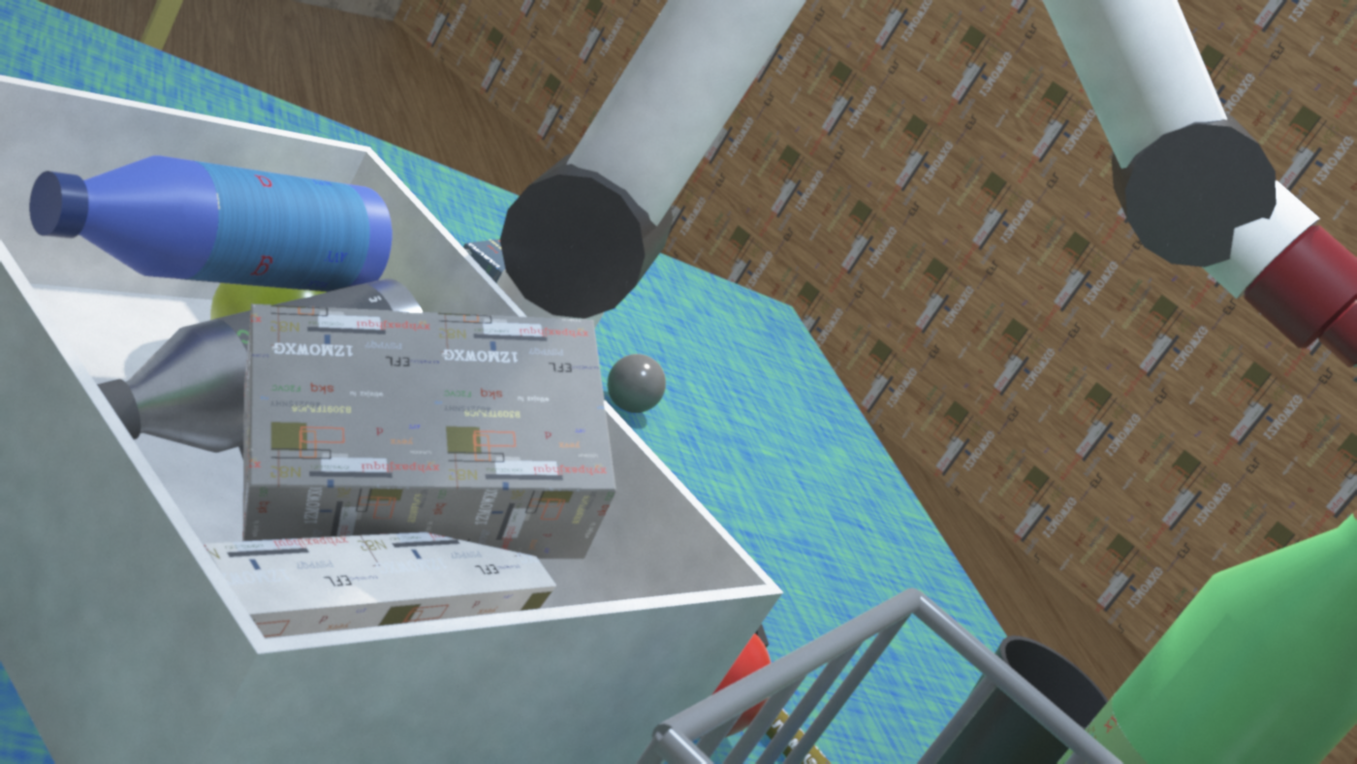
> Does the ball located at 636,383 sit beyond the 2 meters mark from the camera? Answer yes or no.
No.
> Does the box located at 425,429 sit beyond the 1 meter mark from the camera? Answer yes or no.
No.
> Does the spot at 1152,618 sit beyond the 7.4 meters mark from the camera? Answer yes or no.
No.
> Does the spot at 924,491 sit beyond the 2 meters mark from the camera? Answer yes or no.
Yes.
